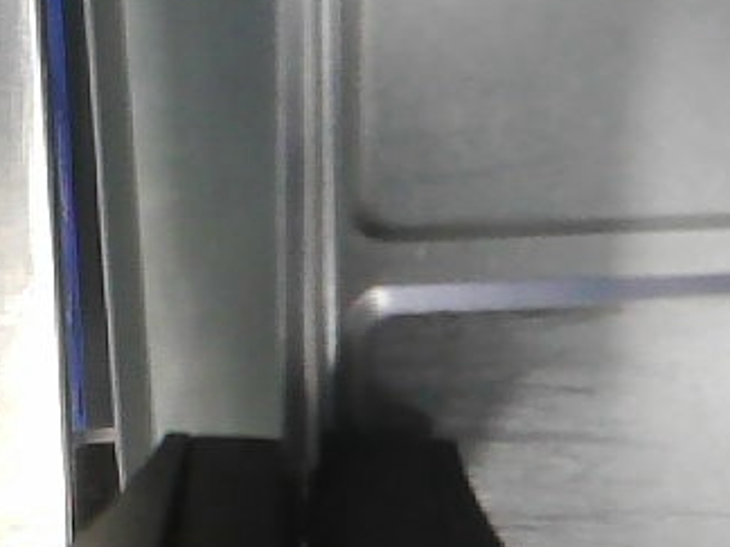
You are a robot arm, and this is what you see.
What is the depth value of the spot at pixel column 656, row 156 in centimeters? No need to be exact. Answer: It's about 13 cm away.
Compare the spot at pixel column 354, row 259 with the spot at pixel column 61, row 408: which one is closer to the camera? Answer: The spot at pixel column 354, row 259 is in front.
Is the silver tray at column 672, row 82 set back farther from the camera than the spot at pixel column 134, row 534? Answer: yes
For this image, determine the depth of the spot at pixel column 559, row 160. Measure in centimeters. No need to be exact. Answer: 12 cm or so.
